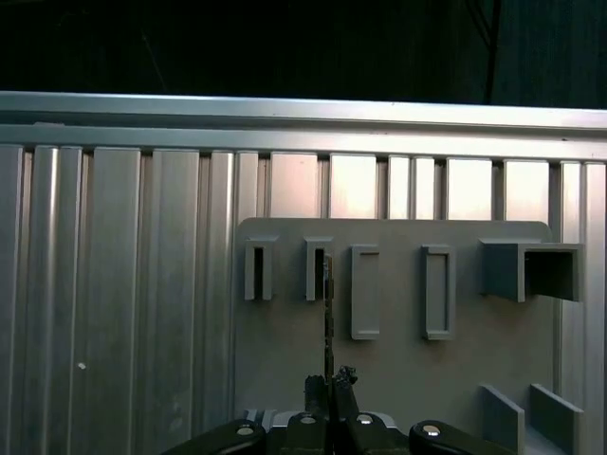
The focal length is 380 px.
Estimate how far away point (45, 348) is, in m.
0.25
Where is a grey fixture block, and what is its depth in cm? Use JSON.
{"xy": [519, 269], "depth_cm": 21.0}
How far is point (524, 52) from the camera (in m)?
1.09
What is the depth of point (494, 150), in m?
0.26
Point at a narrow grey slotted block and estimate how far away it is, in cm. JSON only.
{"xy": [365, 255], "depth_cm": 23.7}
